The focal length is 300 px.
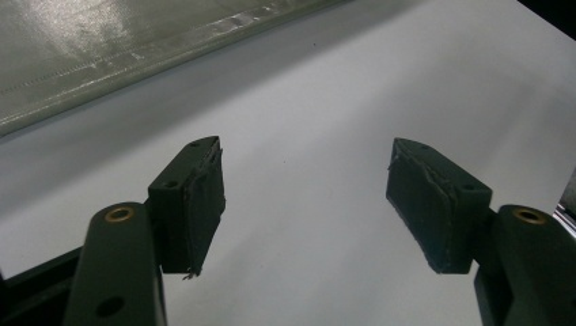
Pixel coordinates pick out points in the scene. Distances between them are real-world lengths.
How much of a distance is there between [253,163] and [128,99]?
3.68 inches

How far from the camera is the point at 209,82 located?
218mm

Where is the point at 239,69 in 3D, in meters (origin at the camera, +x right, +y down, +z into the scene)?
(-0.037, -0.073, 0.232)

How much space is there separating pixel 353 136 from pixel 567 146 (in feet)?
0.781

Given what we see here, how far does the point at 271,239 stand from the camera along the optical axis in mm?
175

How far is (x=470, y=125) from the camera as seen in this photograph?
0.885 feet

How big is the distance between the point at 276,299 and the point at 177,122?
4.99 inches

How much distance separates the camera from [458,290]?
0.190 m

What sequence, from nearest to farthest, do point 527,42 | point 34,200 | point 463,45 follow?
point 34,200 → point 463,45 → point 527,42

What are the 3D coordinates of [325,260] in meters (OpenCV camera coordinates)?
(0.023, 0.059, 0.177)

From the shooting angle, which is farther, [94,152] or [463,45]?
[463,45]

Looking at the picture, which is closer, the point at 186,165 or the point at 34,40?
the point at 186,165

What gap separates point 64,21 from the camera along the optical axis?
20.8 centimetres

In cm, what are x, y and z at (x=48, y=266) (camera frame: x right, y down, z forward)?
(-5.2, 2.3, 6.4)

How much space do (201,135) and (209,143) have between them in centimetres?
10.3

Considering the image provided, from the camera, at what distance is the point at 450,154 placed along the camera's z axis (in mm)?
245

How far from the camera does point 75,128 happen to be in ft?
0.580

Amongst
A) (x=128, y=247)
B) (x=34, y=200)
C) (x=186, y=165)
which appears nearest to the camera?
(x=128, y=247)

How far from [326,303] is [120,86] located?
0.621 feet

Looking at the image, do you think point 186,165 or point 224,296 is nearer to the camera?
point 186,165

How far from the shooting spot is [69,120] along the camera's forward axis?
178mm

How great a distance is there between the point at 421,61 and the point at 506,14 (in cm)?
21.9

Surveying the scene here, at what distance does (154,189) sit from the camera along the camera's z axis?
0.237 feet
